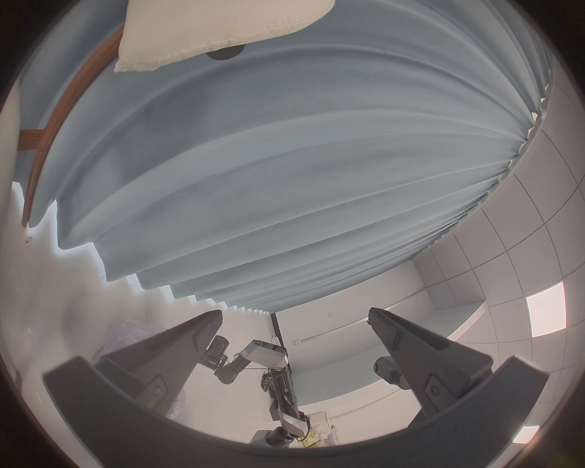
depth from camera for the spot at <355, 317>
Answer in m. 2.28 meters.
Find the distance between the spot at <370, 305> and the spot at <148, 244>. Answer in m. 2.88 meters.
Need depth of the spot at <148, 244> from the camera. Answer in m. 0.32 meters.
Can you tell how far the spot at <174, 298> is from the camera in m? 0.66 meters.
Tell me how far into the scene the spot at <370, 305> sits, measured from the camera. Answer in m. 2.34 meters.
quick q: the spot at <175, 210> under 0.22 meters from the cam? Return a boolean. False
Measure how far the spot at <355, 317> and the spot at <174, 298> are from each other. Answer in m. 2.52 meters.
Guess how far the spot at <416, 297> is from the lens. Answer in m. 2.24 meters.
